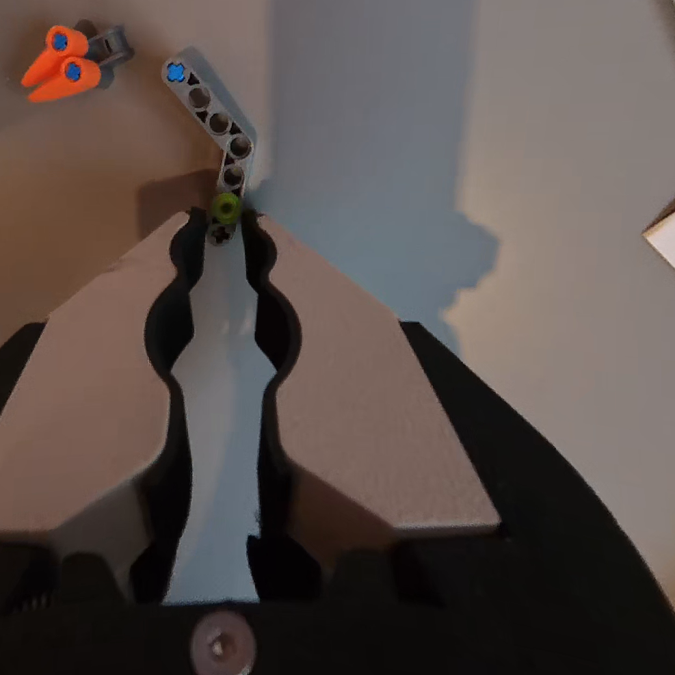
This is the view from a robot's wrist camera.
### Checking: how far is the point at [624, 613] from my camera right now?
about 0.07 m

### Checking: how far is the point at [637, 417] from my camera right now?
about 0.16 m

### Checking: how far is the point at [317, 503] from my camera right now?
about 0.07 m

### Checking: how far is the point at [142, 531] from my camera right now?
about 0.07 m

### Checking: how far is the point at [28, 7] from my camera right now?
about 0.13 m

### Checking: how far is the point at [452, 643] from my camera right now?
about 0.06 m

